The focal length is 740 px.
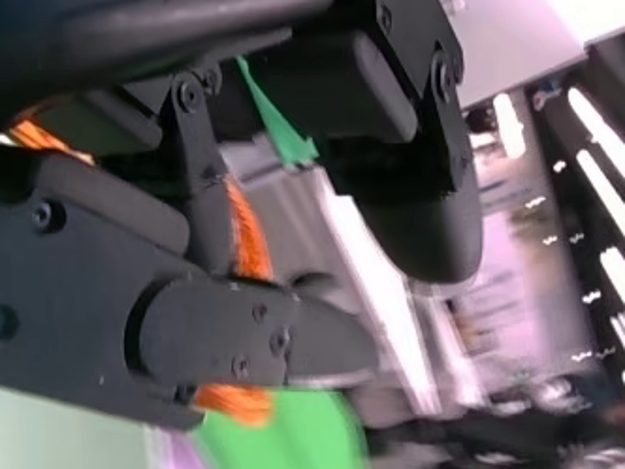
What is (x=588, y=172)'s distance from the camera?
4909 mm

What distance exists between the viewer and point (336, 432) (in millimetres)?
846

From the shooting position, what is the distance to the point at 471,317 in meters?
5.281

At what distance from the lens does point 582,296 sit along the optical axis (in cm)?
524.0

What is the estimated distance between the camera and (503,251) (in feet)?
16.695

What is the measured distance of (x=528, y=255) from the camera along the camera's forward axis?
5.101m

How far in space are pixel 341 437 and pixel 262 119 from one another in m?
0.430

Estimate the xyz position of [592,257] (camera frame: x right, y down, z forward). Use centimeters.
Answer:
(198.8, 16.1, 512.2)

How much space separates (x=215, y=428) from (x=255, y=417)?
0.478ft

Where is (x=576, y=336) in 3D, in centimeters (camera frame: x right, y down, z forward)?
(196.6, 75.5, 537.9)

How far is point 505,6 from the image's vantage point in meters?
1.445

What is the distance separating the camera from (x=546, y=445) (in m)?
1.932

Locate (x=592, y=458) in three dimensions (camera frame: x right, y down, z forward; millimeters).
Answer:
(752, 603, 1951)

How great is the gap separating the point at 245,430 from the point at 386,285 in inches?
30.07

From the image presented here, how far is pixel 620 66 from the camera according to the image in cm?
470.9
